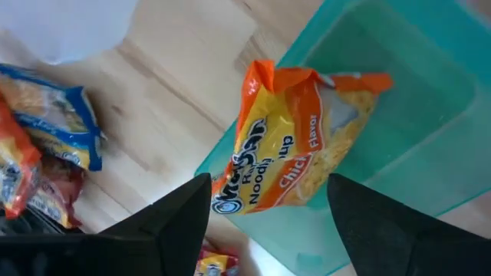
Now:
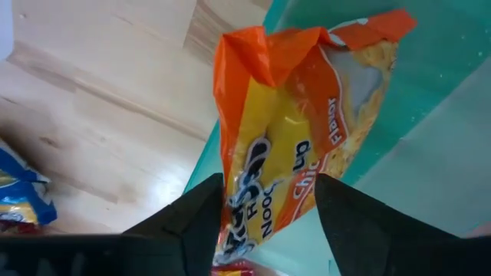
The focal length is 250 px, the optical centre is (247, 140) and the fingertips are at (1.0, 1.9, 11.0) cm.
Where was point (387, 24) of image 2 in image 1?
[372, 80]
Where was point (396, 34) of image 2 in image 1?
[376, 88]
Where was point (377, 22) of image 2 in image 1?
[366, 78]
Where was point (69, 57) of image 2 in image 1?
[154, 55]
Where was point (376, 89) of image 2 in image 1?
[351, 120]
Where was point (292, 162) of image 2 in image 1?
[279, 147]
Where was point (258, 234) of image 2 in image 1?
[246, 198]
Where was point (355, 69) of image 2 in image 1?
[336, 102]
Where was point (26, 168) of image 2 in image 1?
[95, 125]
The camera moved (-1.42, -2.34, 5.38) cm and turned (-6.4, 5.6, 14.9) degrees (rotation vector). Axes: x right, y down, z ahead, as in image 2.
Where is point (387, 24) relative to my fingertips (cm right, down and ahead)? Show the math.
In image 1: (372, 80)
Lens distortion: small
Without the rotation = (372, 80) rotated by (6.4, -5.6, -14.9) degrees = (324, 25)
Shift in x = 324 - 387 = -63 px
Pixels from centre = 324 - 247 = 77 px
Depth = (focal length × move right - pixels from centre × move ahead) / shift = (250 × (-1.42) - 77 × 5.38) / (-63) = (-355 - 414.26) / (-63) = -769.26 / (-63) = 12.2 cm
Right of the camera = (x - centre x) × depth / focal length = (387 - 247) × 12.2 / 250 = 6.8 cm
Down from the camera = (y - centre y) × depth / focal length = (24 - 140) × 12.2 / 250 = -5.7 cm
Offset = (right, down, depth) - fingertips = (6.8, -5.7, 12.2) - (1.0, 1.9, 11.0) = (5.8, -7.6, 1.2) cm
Would the fingertips close on that exact spot? no
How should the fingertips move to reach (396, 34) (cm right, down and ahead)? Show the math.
In image 1: (376, 88)
Lens distortion: small
Without the rotation = (376, 88) rotated by (6.4, -5.6, -14.9) degrees = (330, 33)
Shift in x = 330 - 396 = -66 px
Pixels from centre = 330 - 247 = 83 px
Depth = (focal length × move right - pixels from centre × move ahead) / shift = (250 × (-1.42) - 83 × 5.38) / (-66) = (-355 - 446.54) / (-66) = -801.54 / (-66) = 12.1 cm
Right of the camera ≈ 7.3 cm
Down from the camera ≈ -5.3 cm
Offset = (right, down, depth) - fingertips = (7.3, -5.3, 12.1) - (1.0, 1.9, 11.0) = (6.3, -7.2, 1.1) cm
Would the fingertips close on that exact spot? no
